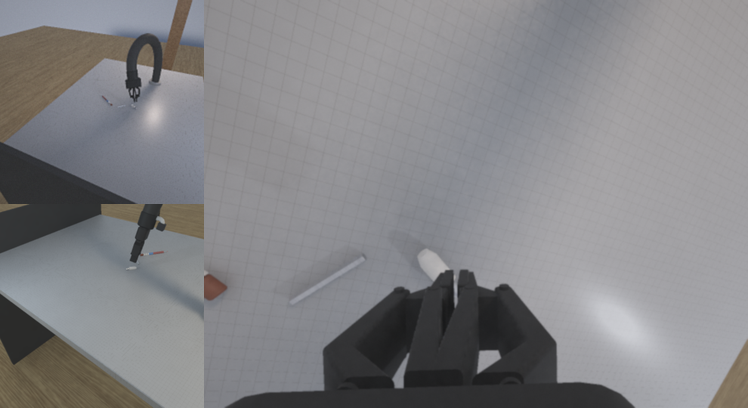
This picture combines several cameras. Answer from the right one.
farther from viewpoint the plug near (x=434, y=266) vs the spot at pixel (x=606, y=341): spot at pixel (x=606, y=341)
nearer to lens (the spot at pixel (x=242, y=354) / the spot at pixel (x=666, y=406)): spot at pixel (x=242, y=354)
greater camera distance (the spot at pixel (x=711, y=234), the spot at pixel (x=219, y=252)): spot at pixel (x=711, y=234)
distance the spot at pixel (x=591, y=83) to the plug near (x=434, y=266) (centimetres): 16.9
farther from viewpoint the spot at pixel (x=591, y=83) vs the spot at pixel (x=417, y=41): spot at pixel (x=591, y=83)
